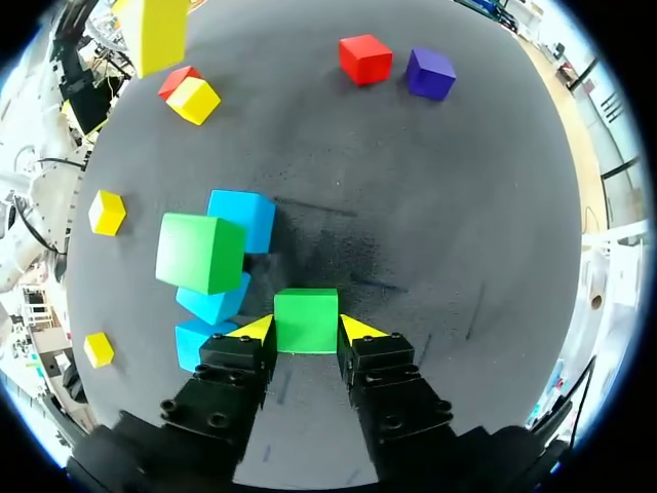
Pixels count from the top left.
1. In three-dimensional space, how far apart are the spot at <228, 217> and the spot at <198, 377>? I need it in inches. Tell me briefly.
approx 3.0 inches
2. Need to know if the spot at <348, 406> is further from the camera than the spot at <255, 80>.
No
3. The spot at <129, 286> farther than the spot at <198, 377> by? I need it in inches. Answer in a sentence.
The spot at <129, 286> is 3.5 inches farther back.
4. Depth to the spot at <360, 396>, please. I need it in inches. Answer in a sentence.
I'd say 2.1 inches.
5. Which is closest to the camera between the spot at <228, 217> and the spot at <222, 172>? Tell me briefly.
Going with the spot at <228, 217>.
6. In three-dimensional space, how far apart are the spot at <222, 172> and the spot at <348, 406>? I need it in inches. Tell me briefly.
Straight line: 7.4 inches.
7. How far off is the spot at <129, 286> from the spot at <360, 396>? I need it in inches. Tell me briefly.
roughly 8.1 inches
